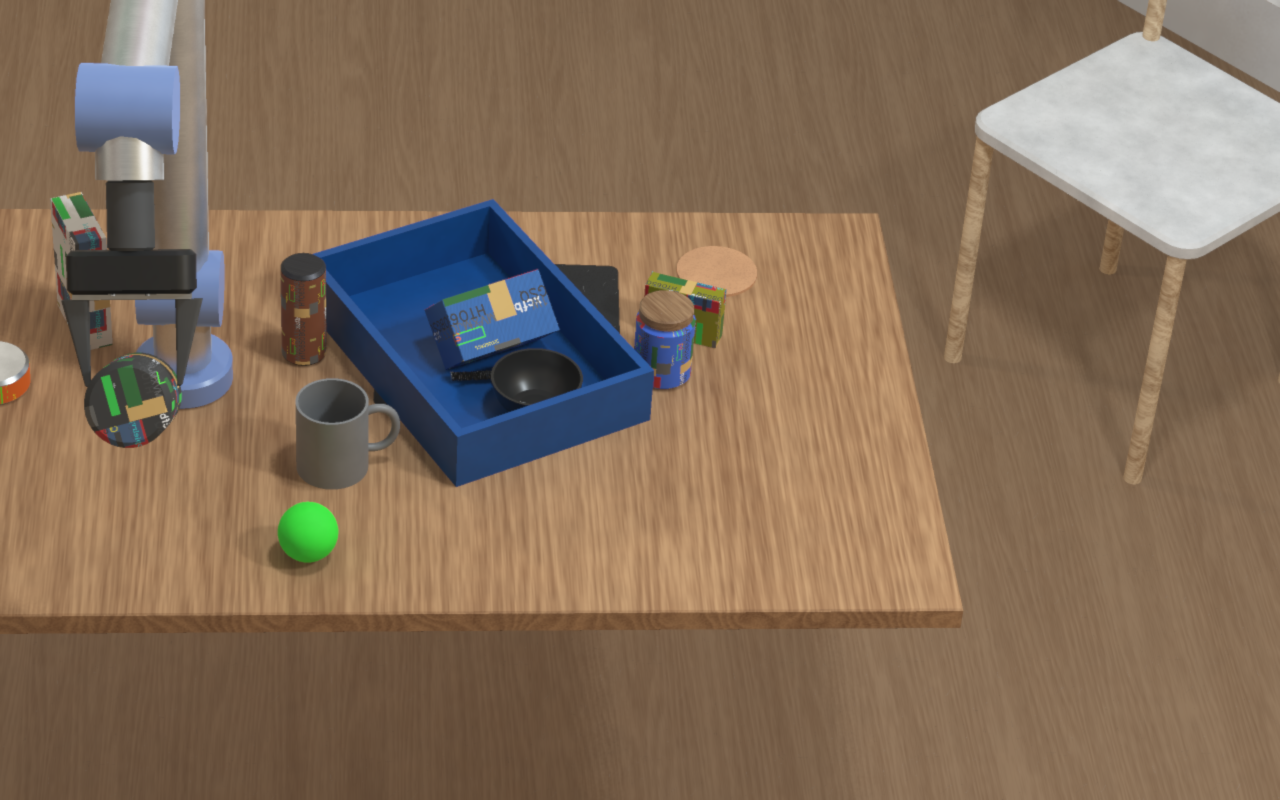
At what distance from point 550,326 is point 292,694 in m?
0.918

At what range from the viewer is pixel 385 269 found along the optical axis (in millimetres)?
3950

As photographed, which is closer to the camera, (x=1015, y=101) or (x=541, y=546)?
(x=541, y=546)

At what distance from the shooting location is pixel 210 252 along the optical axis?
3.709 meters

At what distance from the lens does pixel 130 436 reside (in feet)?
10.372

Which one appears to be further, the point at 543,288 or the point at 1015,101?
the point at 1015,101

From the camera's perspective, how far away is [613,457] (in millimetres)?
3741

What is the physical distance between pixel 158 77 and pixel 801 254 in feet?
3.706

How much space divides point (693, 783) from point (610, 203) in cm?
135.0

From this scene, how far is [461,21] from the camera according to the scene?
19.256 ft

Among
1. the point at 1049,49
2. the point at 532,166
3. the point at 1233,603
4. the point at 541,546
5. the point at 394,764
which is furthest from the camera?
the point at 1049,49

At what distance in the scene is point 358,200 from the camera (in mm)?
5425

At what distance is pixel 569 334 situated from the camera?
389.3cm

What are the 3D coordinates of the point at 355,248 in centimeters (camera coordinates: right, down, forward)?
(-34.3, -18.3, 390.3)

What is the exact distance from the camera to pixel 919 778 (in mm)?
4455

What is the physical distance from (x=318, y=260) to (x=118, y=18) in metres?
0.604

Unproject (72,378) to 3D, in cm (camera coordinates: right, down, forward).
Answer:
(-66.6, -2.5, 379.6)
